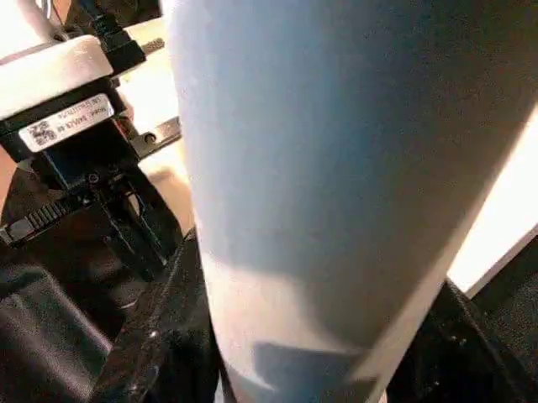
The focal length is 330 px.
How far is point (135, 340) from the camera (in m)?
0.06
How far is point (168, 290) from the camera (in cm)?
7.2
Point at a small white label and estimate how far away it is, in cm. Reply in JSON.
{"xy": [68, 122], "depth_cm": 16.8}
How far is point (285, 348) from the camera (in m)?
0.06
